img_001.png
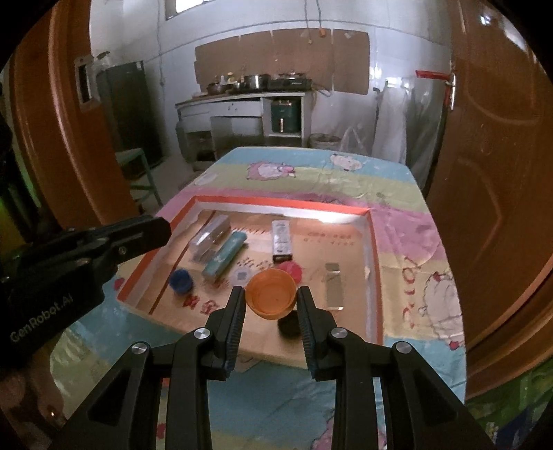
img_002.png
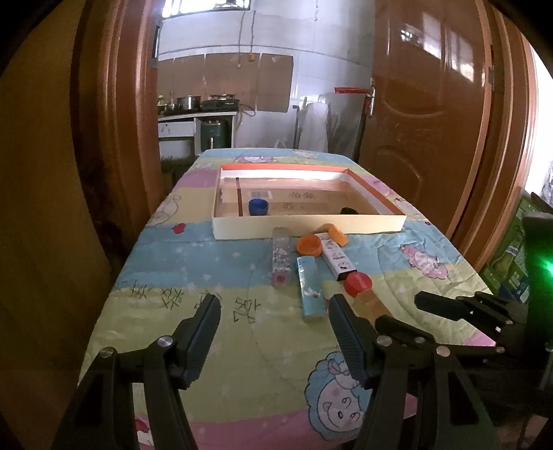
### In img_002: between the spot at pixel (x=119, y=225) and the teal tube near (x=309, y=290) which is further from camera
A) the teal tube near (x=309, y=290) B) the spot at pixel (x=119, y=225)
B

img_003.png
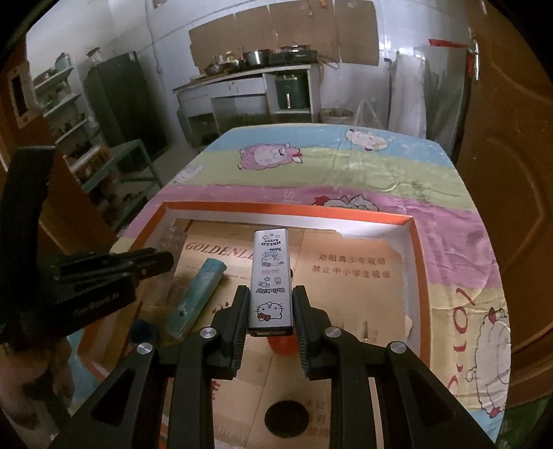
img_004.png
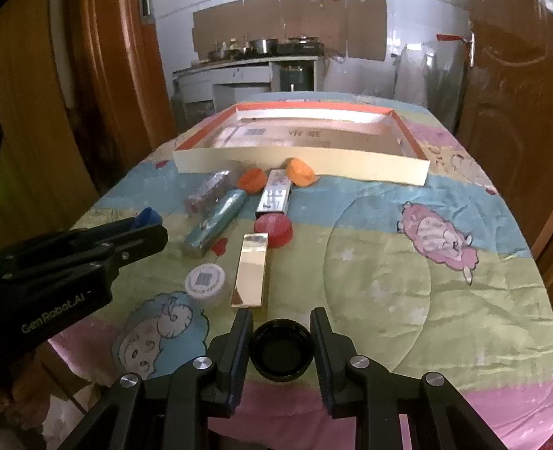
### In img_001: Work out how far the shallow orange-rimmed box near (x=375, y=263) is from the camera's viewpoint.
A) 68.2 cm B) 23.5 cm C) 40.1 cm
B

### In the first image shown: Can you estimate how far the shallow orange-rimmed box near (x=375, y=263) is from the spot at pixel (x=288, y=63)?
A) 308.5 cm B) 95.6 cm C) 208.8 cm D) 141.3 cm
C

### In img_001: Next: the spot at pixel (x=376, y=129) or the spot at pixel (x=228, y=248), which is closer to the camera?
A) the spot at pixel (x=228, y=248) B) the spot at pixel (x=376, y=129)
A

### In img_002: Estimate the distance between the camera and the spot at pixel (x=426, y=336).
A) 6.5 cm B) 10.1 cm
B

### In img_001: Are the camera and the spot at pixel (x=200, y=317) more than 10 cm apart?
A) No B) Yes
B

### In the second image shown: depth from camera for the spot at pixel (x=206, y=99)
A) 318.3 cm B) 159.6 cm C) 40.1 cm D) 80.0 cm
B

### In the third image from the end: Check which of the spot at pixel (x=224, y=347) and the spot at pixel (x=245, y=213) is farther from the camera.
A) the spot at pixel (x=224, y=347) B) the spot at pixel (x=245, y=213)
B

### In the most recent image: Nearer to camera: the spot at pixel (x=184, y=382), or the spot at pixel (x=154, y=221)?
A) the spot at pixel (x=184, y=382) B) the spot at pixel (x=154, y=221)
A

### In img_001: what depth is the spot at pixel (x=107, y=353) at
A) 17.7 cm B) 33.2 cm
A

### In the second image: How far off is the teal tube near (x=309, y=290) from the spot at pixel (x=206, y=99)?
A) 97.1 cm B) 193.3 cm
B

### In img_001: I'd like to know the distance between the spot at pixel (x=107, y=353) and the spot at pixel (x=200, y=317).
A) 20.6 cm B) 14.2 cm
B

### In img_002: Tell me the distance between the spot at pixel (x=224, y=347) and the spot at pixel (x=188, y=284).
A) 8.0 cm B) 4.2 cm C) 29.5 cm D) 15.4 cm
A

